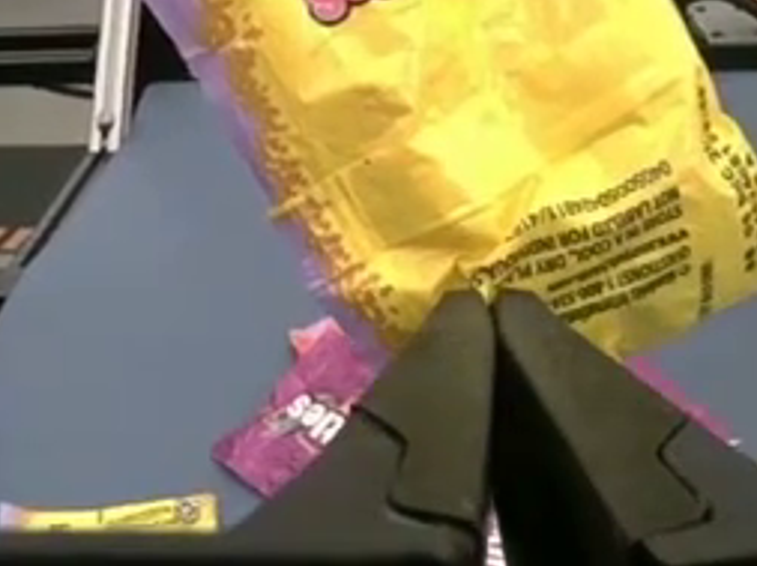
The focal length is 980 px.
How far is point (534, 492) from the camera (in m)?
0.084
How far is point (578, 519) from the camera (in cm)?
7.2
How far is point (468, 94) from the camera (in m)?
0.116
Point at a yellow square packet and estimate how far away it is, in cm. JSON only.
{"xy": [414, 7], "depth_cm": 11.6}
